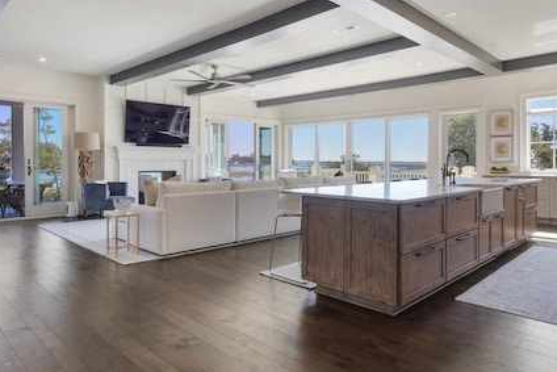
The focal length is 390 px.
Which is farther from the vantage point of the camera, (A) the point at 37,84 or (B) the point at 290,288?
(A) the point at 37,84

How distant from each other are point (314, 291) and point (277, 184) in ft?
7.85

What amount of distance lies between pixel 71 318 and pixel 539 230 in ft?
22.2

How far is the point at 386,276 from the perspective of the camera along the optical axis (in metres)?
2.95

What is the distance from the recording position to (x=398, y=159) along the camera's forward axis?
9.68m

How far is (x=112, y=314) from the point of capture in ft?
9.54

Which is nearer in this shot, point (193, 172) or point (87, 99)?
point (87, 99)

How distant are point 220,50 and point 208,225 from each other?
238 centimetres

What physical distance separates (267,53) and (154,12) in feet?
7.31

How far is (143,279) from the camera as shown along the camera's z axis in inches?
147

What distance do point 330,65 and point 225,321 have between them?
4.81m

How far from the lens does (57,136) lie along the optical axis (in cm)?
774

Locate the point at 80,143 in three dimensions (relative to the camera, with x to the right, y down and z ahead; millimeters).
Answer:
(-3805, -817, 7431)

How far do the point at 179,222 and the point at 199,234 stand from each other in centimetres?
31

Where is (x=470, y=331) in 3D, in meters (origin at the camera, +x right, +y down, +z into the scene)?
(1.28, 0.97, 2.75)

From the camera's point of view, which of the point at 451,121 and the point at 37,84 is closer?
the point at 37,84

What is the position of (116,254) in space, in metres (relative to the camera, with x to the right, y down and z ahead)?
(-1.89, 0.79, 4.59)

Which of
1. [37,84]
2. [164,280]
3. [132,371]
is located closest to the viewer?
[132,371]

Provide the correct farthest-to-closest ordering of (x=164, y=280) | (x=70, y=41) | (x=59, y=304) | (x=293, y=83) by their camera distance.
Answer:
(x=293, y=83) > (x=70, y=41) > (x=164, y=280) > (x=59, y=304)

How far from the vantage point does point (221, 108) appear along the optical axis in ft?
33.8

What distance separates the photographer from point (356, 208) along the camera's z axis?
3.12m

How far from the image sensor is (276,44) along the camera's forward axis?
5.79 meters

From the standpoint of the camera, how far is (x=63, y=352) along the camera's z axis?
233 cm
